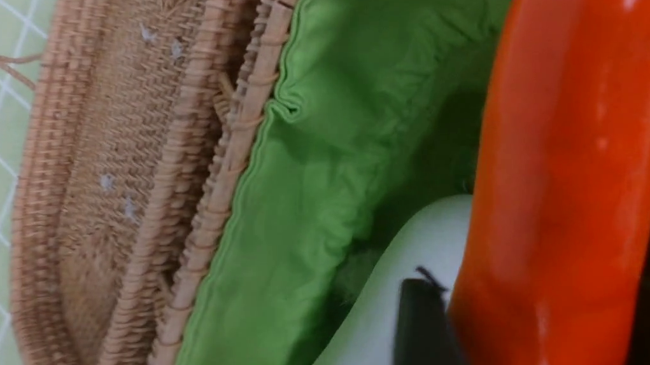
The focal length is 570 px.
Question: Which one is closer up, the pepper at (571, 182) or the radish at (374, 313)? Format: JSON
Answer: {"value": "pepper"}

